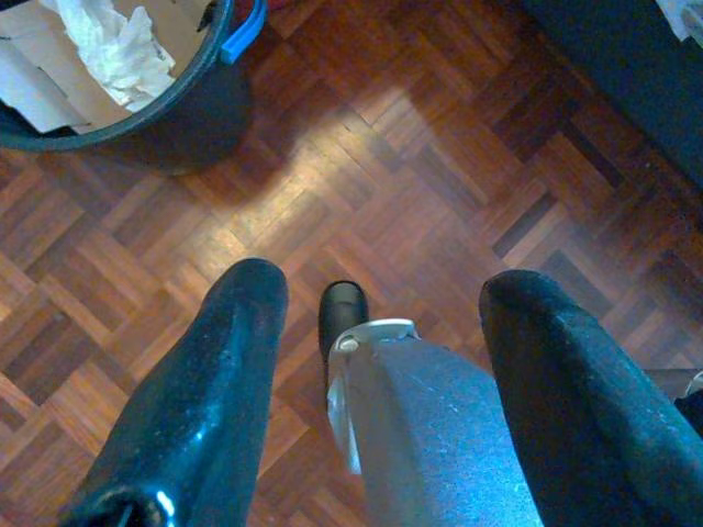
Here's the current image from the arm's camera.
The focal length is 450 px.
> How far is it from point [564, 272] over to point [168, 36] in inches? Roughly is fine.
24 inches.
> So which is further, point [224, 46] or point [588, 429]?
Point [224, 46].
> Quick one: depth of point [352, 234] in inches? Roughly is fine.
25 inches.
